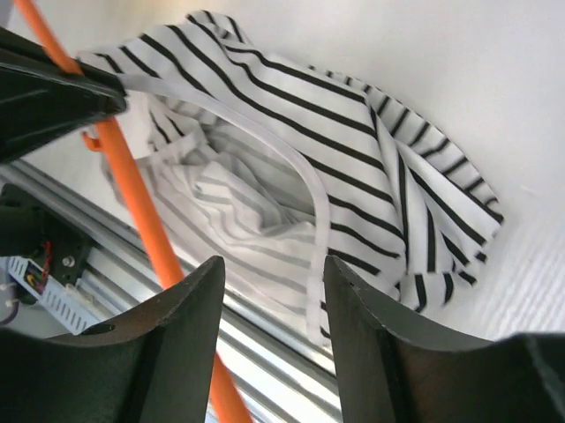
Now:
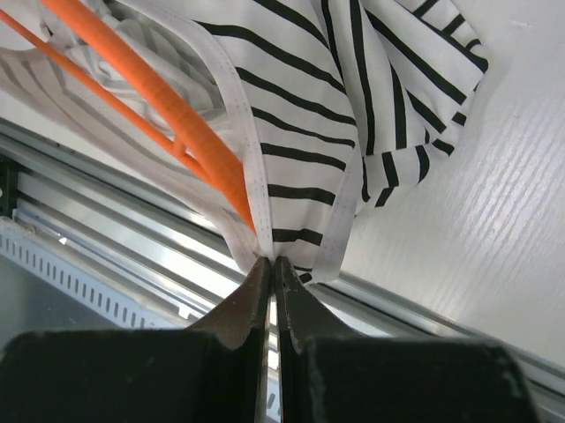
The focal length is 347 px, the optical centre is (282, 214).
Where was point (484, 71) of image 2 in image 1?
[500, 223]
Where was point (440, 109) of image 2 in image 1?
[464, 247]
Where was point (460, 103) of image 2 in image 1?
[481, 245]
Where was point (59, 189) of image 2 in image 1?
[123, 267]
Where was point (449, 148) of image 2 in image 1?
[472, 279]
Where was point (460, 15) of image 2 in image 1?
[481, 178]
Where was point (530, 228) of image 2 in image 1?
hidden
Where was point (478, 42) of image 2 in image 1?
[495, 200]
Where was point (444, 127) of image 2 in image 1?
[468, 261]
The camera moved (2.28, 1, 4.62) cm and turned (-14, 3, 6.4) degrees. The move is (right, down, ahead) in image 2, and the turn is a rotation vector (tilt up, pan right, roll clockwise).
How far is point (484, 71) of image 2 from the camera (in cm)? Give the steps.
In image 1: (500, 223)
Lens distortion: small
Without the rotation = (500, 223) rotated by (14, -3, -6.4) degrees = (477, 114)
Disparity in y = 114 - 71 = 43 px
Pixels from centre = 114 - 214 = -100 px
Depth = (focal length * move down - pixels from centre * move ahead) / disparity = (347 * 1 - (-100) * 4.62) / 43 = (347 - (-462)) / 43 = 809 / 43 = 18.8 cm
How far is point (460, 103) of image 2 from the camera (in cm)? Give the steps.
In image 1: (481, 245)
Lens distortion: small
Without the rotation = (481, 245) rotated by (14, -3, -6.4) degrees = (458, 139)
Disparity in y = 139 - 103 = 36 px
Pixels from centre = 139 - 214 = -75 px
Depth = (focal length * move down - pixels from centre * move ahead) / disparity = (347 * 1 - (-75) * 4.62) / 36 = (347 - (-346.5)) / 36 = 693.5 / 36 = 19.3 cm
